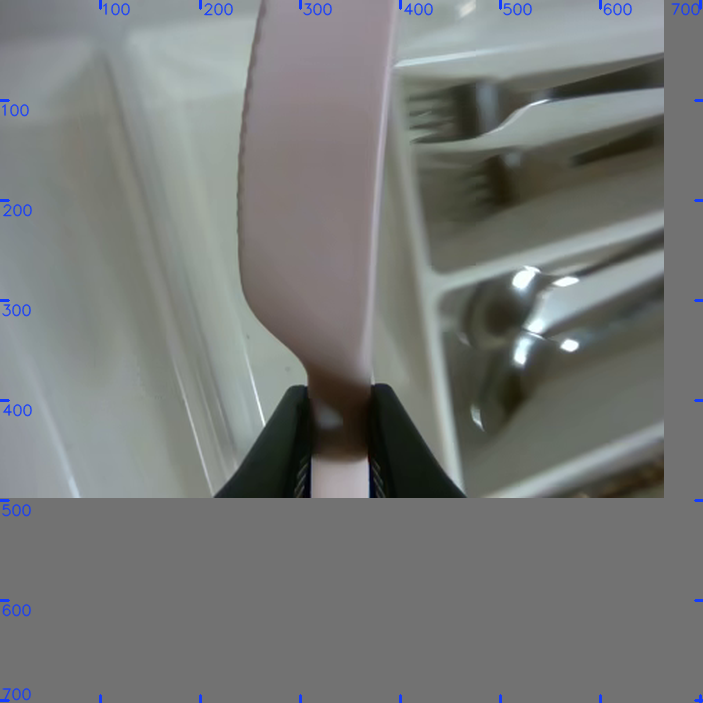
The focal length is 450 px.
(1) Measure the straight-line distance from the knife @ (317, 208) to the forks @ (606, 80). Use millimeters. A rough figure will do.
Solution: approximately 227 millimeters
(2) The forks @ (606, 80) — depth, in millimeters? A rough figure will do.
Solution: approximately 232 millimeters
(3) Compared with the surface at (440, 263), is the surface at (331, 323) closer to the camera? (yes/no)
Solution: yes
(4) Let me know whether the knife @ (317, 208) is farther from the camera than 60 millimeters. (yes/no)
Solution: yes
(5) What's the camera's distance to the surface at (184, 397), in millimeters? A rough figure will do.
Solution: approximately 197 millimeters
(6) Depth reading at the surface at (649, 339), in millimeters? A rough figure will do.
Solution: approximately 259 millimeters
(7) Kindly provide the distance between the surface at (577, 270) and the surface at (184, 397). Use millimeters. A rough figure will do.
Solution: approximately 213 millimeters
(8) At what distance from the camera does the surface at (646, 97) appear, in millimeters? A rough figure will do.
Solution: approximately 239 millimeters
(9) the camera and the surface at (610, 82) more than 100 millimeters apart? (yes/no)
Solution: yes
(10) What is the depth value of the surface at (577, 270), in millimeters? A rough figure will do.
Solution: approximately 245 millimeters
